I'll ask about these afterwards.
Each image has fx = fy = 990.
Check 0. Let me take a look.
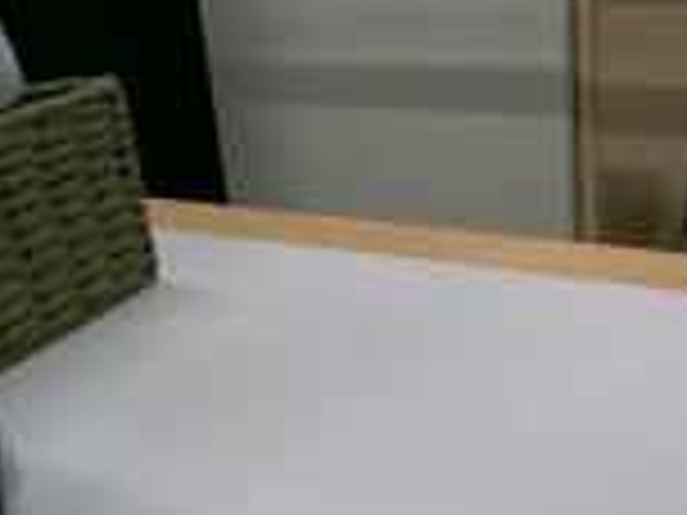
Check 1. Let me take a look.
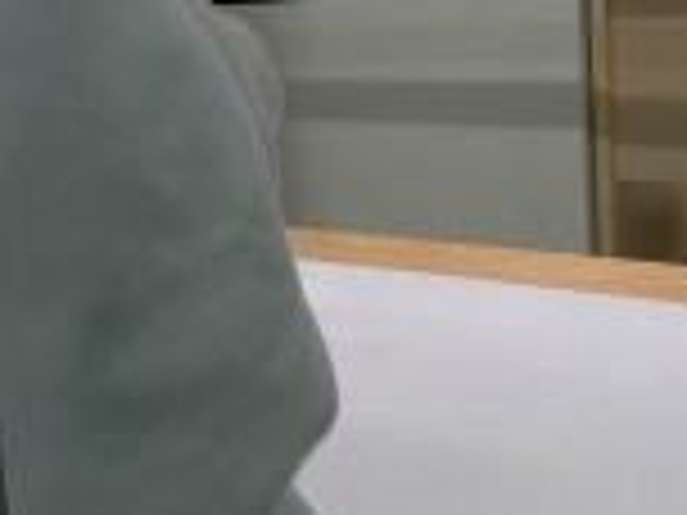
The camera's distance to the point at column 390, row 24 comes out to 171.0 centimetres.
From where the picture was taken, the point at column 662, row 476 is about 35.3 centimetres away.
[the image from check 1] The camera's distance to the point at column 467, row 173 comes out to 173.2 centimetres.
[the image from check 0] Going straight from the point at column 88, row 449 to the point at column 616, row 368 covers 22.8 centimetres.
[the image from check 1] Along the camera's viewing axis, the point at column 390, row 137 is 178.6 centimetres out.
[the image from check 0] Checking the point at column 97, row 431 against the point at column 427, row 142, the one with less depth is the point at column 97, row 431.
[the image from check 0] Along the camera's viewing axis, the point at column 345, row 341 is 47.6 centimetres out.
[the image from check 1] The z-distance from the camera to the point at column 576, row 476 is 36.2 centimetres.
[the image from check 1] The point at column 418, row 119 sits 174.2 centimetres from the camera.
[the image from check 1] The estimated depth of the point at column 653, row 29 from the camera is 150.6 centimetres.
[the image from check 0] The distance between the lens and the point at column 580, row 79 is 157.1 centimetres.
